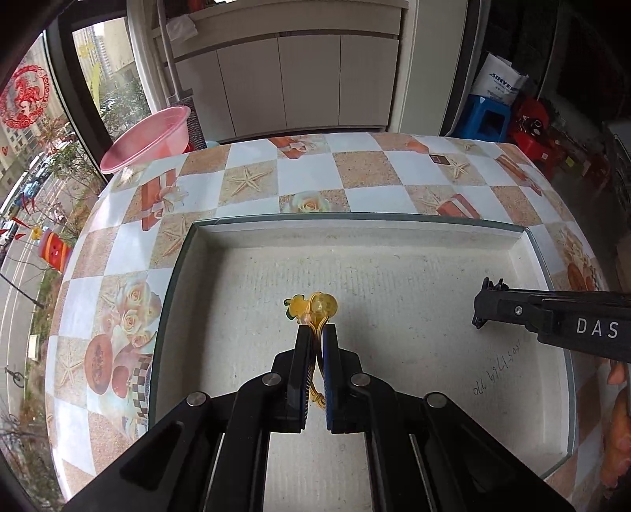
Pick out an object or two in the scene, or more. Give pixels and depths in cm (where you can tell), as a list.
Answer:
- tray (355,228): 17.6 cm
- yellow hair tie (313,307)

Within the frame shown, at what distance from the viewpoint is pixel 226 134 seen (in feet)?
3.752

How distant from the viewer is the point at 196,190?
0.772 ft

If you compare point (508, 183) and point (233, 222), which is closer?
point (233, 222)

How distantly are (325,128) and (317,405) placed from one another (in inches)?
55.20

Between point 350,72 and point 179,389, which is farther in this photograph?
point 350,72

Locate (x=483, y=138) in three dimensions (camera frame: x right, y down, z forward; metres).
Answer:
(1.051, -0.836, 1.114)

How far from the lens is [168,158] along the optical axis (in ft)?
0.895

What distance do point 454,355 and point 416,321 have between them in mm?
38

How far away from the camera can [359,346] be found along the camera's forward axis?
0.492 ft

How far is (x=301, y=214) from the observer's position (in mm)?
167

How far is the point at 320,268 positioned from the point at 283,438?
0.397 ft

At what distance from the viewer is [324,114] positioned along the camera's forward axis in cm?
113.0

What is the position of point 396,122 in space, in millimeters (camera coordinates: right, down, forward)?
(429, -806, 1111)

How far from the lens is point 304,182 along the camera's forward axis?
23.6cm

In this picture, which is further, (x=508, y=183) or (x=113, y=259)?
(x=508, y=183)

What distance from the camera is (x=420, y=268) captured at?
17.9 cm

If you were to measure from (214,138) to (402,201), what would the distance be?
1324mm
